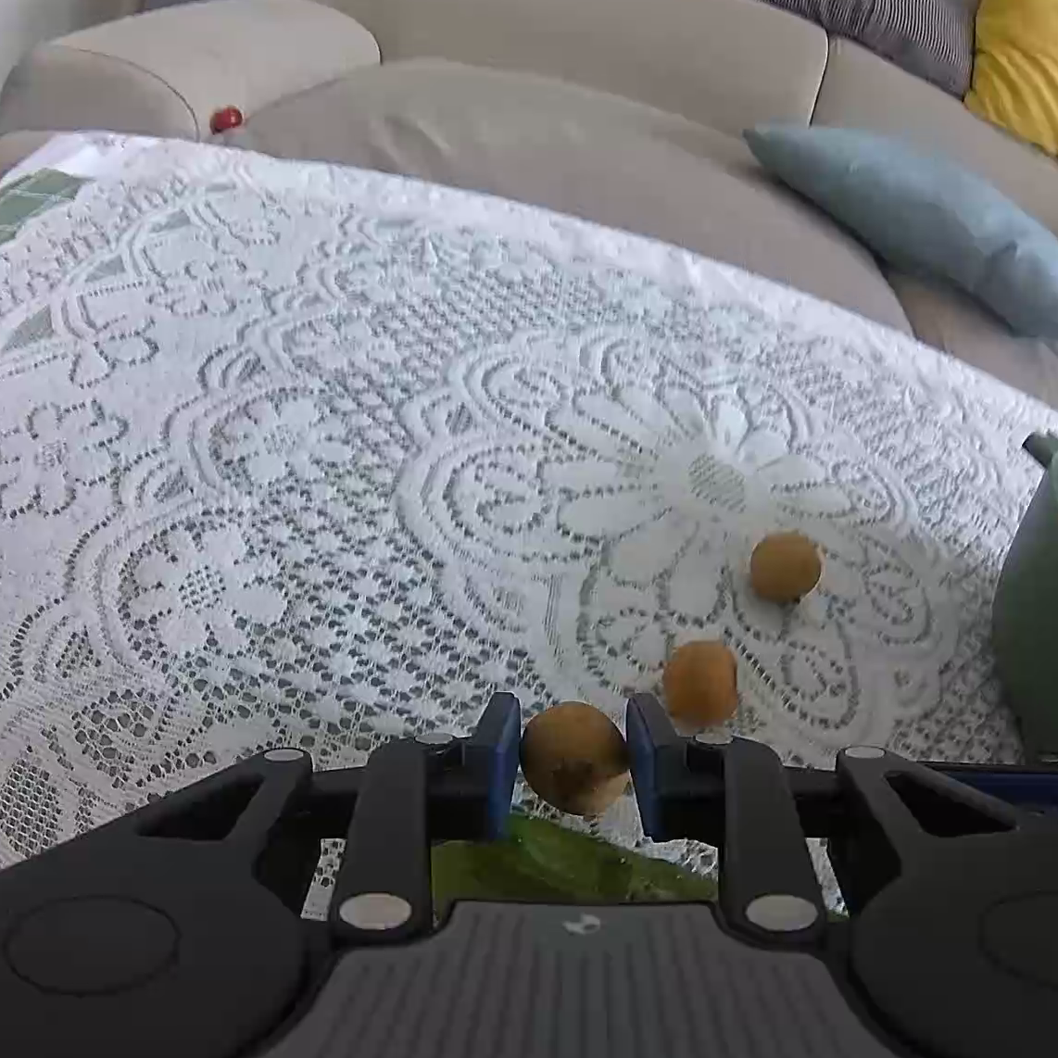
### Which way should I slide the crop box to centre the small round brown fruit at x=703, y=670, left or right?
Right

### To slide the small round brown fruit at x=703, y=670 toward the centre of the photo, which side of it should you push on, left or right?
Right

